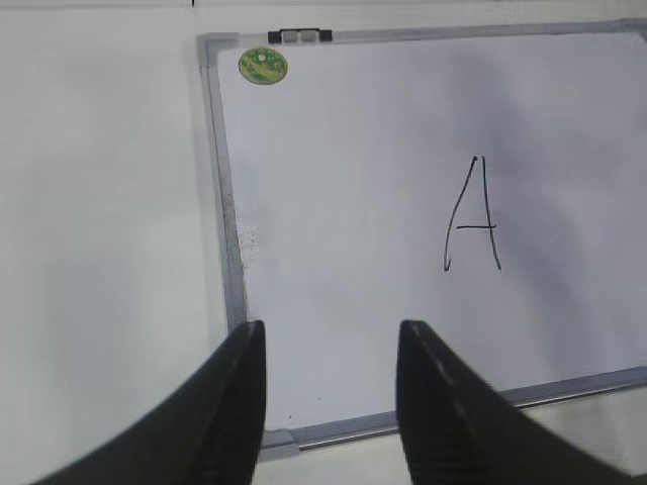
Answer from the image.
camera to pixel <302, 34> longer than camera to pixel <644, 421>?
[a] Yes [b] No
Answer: [a] Yes
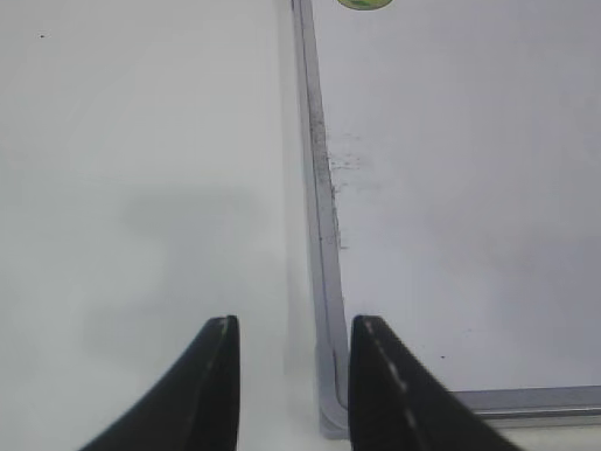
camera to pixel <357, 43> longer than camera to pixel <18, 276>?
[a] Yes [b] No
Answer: [a] Yes
